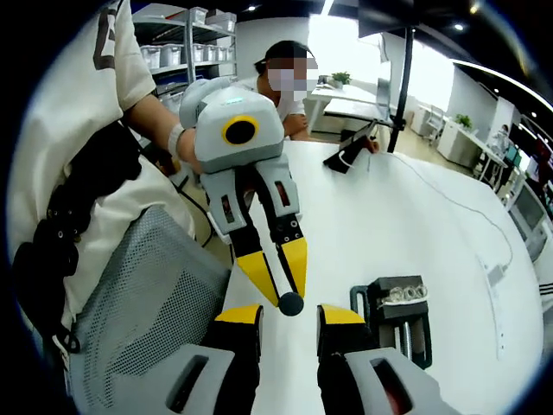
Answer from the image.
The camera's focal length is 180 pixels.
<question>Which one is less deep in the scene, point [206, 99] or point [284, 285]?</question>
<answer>Point [206, 99].</answer>
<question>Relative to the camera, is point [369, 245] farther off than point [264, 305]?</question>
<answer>Yes.</answer>
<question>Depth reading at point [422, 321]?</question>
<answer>17.9cm.</answer>
